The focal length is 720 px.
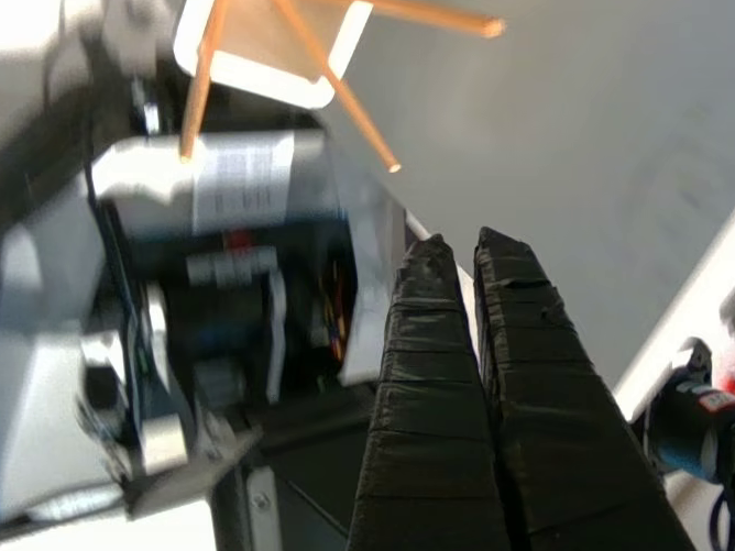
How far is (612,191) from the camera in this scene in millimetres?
250

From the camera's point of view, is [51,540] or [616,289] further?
[51,540]

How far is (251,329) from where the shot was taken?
0.857m

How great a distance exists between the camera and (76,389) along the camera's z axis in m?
0.785

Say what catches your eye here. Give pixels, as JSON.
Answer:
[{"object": "cup", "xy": [261, 77]}]

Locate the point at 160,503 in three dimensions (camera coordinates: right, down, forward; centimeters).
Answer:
(-13.6, 15.0, 47.2)

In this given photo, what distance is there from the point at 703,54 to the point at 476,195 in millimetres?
111

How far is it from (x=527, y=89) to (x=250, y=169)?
48.6cm

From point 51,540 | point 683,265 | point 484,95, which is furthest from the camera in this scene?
point 51,540

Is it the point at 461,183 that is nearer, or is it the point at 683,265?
the point at 683,265

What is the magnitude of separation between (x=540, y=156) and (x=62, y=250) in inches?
21.78

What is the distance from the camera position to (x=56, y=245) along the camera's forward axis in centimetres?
69.7

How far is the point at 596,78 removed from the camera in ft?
0.854

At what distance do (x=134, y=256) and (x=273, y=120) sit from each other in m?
0.208

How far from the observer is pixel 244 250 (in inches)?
31.24

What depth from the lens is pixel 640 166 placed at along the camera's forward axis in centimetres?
24.2

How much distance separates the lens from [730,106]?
0.216 m

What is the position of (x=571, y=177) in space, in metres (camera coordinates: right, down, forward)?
(0.077, -0.037, 0.266)
